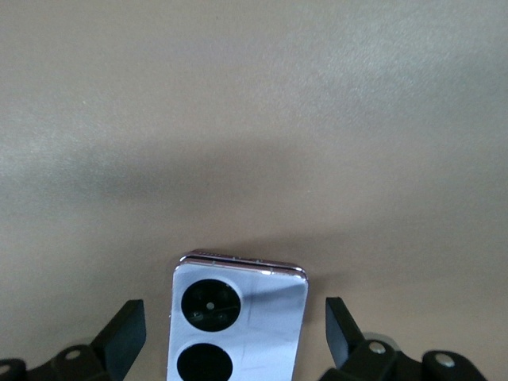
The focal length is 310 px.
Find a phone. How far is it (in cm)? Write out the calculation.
Position in the image: (237, 313)
Endpoints: (170, 314), (301, 322)
Apparent size = √((301 − 170)² + (322 − 314)²) = 131 px
Real size ≈ 7.2 cm
Depth = focal length × real size ÷ apparent size = 310 × 7.2 ÷ 131 = 17.0 cm
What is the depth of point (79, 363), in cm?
9.9
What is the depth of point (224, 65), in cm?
15.8
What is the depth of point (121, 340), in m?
0.123
